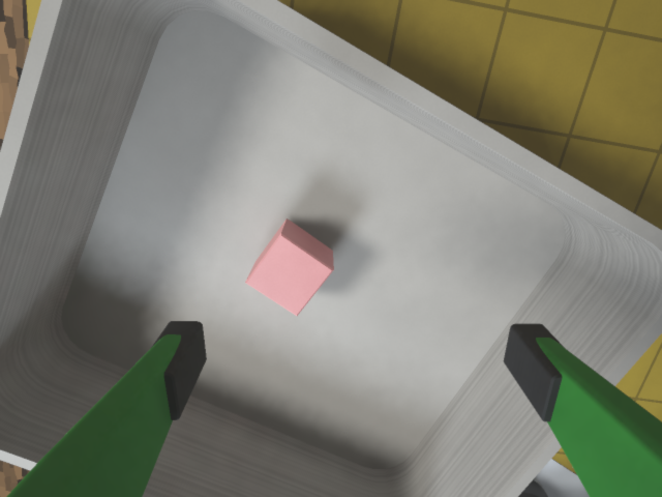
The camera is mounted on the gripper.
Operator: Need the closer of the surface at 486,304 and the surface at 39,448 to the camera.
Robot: surface at 39,448
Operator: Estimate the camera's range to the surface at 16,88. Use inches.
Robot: 38.6
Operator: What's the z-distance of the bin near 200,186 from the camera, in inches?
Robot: 9.6
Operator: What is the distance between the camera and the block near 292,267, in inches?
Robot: 8.8
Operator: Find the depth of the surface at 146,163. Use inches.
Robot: 9.4
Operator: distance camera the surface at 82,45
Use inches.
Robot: 6.3
